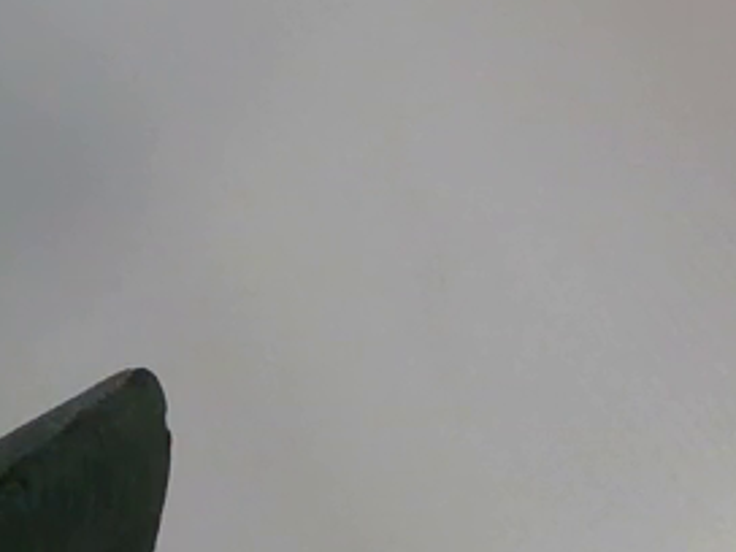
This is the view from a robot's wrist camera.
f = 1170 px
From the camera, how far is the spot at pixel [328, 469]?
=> 32.3 centimetres
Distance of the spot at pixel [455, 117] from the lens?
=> 33.1 centimetres
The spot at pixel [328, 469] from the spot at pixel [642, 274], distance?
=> 10.4 centimetres
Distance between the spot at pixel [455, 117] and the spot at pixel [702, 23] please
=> 7.9 centimetres
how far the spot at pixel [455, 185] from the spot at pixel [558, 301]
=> 4.4 centimetres
